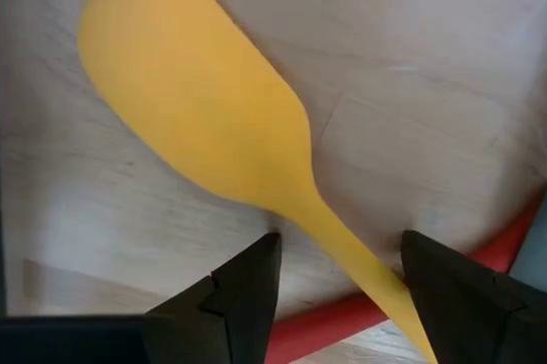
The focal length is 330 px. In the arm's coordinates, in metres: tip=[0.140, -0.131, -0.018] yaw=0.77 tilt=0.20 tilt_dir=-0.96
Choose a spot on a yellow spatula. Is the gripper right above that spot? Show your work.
Yellow spatula: at (199, 112)
Spot straight below the gripper: (337, 242)
Gap right in the picture ≈ -0.036 m
Gap up in the picture ≈ 0.048 m
Picture right, in the arm's axes = (cos(yaw), sin(yaw)) = (cos(0.77), sin(0.77)) = (0.718, 0.696)
Picture up, in the arm's axes = (-sin(yaw), cos(yaw)) = (-0.696, 0.718)
Move = gap right × picture right + gap up × picture up = -0.036 × (0.718, 0.696) + 0.048 × (-0.696, 0.718) = (-0.059, 0.009) m
Goal = tip + move = (0.140, -0.131) + (-0.059, 0.009) = (0.081, -0.122) m
Length of the move = √((-0.059)² + 0.009²) = 0.060 m
Lined up (within 0.02 m)? 0.060 ≥ 0.02, so no
